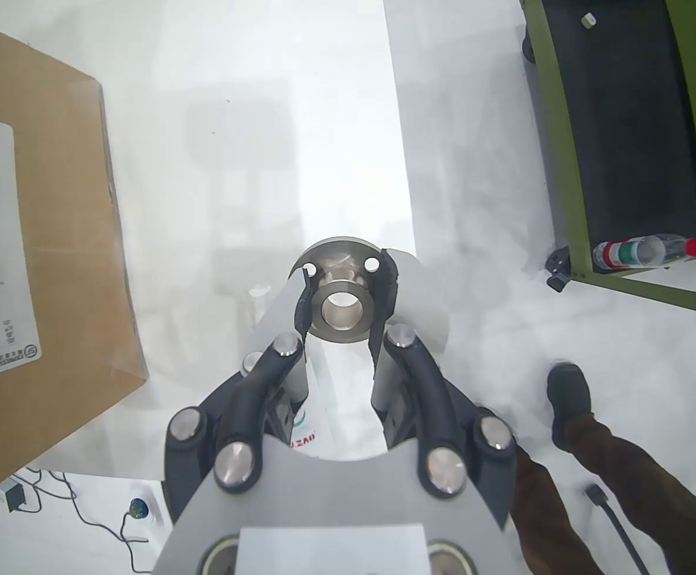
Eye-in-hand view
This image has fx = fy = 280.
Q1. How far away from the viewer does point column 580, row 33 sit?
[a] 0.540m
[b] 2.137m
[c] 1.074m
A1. a

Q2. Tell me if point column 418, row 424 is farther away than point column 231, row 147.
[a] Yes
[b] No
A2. b

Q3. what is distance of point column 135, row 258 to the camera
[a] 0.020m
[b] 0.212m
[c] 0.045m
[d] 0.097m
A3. b

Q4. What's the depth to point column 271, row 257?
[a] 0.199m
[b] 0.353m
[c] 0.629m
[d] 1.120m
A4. a

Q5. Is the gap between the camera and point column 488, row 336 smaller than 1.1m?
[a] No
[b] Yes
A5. b

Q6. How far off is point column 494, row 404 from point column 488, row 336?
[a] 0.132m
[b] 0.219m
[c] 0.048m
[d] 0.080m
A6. b

